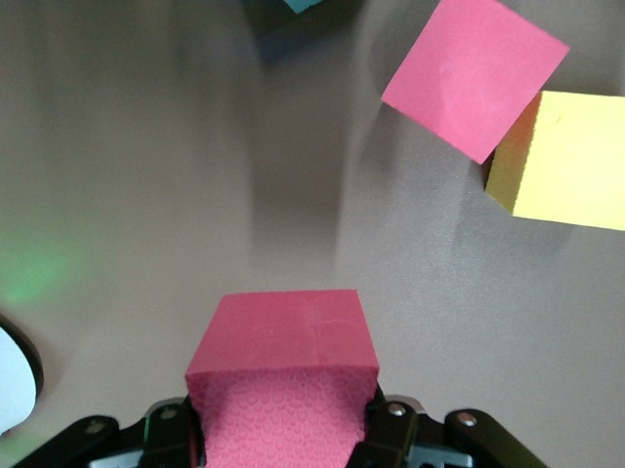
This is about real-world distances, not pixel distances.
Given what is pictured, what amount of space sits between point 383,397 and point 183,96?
230 millimetres

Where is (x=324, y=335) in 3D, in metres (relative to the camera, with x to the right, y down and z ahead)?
(0.003, 0.035, 0.131)

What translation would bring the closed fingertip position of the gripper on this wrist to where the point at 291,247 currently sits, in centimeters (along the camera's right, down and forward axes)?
(-0.6, -5.1, 11.5)

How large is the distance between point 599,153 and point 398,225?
11.8cm

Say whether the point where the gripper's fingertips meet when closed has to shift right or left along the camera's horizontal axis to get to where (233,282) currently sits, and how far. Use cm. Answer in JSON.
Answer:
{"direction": "left", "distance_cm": 5.2}

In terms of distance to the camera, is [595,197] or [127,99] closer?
[595,197]

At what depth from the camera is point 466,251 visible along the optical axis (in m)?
0.26

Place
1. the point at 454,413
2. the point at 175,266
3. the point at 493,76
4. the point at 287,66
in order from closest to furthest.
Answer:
the point at 454,413 → the point at 493,76 → the point at 287,66 → the point at 175,266

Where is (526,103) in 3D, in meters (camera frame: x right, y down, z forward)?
(0.097, -0.060, 0.171)

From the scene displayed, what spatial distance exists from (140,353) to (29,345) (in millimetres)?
117

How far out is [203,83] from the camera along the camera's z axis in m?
0.25

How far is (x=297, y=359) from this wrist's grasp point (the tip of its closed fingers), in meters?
0.05

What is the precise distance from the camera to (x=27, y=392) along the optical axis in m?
0.36

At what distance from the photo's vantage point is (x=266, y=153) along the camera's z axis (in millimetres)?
260

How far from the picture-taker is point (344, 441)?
12.1cm

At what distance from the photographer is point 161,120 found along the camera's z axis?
0.872 ft

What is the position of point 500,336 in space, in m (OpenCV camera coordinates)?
(0.134, 0.073, 0.271)

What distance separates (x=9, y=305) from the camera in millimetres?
345

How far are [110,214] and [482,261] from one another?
0.28 m

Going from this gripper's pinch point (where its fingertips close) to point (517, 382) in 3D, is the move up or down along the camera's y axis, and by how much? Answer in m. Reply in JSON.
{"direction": "down", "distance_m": 0.050}

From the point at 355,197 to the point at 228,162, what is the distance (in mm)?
93

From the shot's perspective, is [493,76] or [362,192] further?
[362,192]

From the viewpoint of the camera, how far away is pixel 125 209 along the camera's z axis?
0.29 m

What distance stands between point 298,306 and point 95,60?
0.24 meters

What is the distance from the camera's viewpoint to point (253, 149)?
26.1 centimetres

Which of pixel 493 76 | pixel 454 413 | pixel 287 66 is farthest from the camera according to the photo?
pixel 287 66
